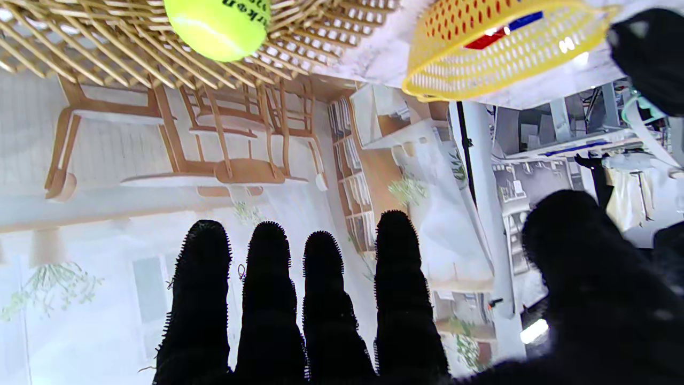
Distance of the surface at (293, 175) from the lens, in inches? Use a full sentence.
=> The distance between the lens and the surface at (293, 175) is 29.0 in.
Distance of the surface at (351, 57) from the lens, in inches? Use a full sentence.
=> The distance between the lens and the surface at (351, 57) is 14.6 in.
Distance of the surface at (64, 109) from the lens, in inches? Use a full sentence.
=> The distance between the lens and the surface at (64, 109) is 17.4 in.
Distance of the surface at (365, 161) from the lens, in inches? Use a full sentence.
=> The distance between the lens and the surface at (365, 161) is 37.8 in.
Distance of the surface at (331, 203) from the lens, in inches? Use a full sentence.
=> The distance between the lens and the surface at (331, 203) is 33.0 in.
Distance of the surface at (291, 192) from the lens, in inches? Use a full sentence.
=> The distance between the lens and the surface at (291, 192) is 28.2 in.
